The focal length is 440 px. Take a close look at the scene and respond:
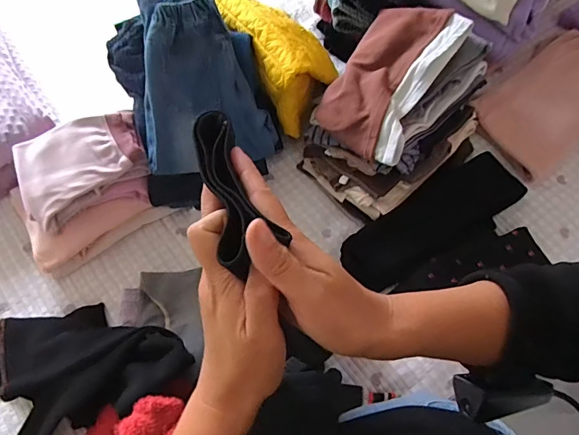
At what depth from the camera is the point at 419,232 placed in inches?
36.42

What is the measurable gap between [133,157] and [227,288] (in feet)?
2.176

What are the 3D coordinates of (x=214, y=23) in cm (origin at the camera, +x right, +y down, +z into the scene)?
(-15.3, -39.3, 89.5)

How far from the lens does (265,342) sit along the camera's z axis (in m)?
0.260

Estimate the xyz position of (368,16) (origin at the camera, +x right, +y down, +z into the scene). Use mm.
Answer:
(191, -483, 1067)

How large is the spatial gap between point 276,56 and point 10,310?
78.2 cm

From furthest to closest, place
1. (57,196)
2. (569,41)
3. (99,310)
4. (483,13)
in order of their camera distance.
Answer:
(569,41)
(483,13)
(99,310)
(57,196)

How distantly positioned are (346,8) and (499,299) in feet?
3.108

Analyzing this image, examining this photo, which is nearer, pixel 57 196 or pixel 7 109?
pixel 57 196

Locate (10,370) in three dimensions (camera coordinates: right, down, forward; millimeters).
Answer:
(-524, 287, 804)

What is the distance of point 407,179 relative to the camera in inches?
36.60

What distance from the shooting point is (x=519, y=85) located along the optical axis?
106.6 centimetres

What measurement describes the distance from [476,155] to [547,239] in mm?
240

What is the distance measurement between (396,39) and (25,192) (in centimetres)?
83.3

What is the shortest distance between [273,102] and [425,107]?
33.6cm

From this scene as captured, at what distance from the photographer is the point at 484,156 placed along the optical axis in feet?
3.355

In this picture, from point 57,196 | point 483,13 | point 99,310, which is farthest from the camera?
point 483,13

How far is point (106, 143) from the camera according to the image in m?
0.852

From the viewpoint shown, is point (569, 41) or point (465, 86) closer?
point (465, 86)

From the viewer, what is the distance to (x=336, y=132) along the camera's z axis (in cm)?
90.4

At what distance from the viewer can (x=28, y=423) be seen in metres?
0.796

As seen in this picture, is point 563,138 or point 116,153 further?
point 563,138

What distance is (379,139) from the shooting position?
0.834 m
